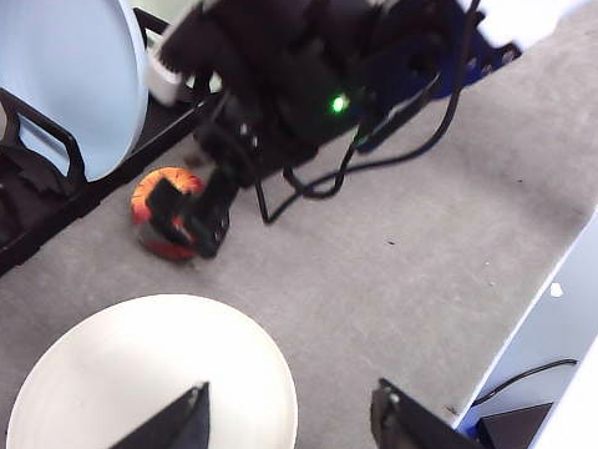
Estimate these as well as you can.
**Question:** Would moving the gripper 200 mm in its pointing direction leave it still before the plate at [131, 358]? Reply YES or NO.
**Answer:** YES.

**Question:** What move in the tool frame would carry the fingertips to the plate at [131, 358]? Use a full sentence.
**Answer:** Move the gripper 0.126 m to the left, 0.137 m down and 0.280 m forward.

